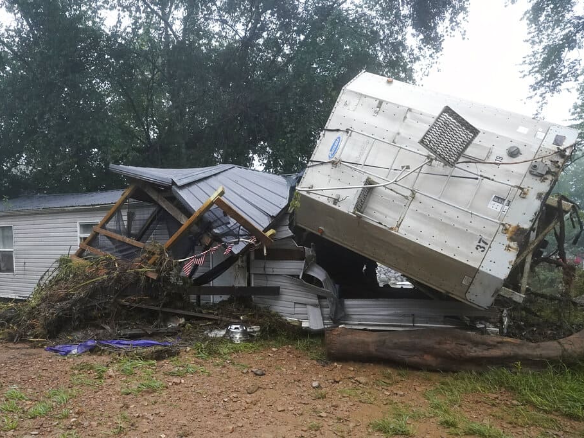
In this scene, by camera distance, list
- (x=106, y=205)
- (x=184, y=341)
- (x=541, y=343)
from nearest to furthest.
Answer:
(x=541, y=343) → (x=184, y=341) → (x=106, y=205)

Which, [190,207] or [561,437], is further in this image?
[190,207]

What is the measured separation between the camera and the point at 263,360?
5.45 meters

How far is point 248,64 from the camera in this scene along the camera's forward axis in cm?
1643

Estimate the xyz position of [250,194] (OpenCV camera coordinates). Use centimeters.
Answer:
(-80, -48, 792)

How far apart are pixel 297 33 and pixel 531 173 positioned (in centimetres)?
1320

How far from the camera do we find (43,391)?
426 cm

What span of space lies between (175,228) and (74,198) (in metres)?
4.89

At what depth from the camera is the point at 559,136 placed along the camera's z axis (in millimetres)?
4669

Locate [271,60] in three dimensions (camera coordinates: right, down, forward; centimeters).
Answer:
(-84, -640, 1644)

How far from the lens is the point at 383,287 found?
30.3 feet

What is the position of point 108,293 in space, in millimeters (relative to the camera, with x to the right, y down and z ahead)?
(-2859, 1158, 6300)

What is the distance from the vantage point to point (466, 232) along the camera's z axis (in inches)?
185

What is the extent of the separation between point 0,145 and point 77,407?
15031mm

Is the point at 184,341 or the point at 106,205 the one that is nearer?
the point at 184,341

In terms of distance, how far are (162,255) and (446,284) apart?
406cm

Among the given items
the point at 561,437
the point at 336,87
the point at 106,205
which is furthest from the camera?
the point at 336,87

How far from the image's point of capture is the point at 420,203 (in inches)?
195

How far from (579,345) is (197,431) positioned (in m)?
4.17

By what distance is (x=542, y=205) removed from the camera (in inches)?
184

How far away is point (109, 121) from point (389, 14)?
11.6 m

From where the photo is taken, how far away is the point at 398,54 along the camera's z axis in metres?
16.2

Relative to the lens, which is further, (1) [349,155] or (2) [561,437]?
(1) [349,155]
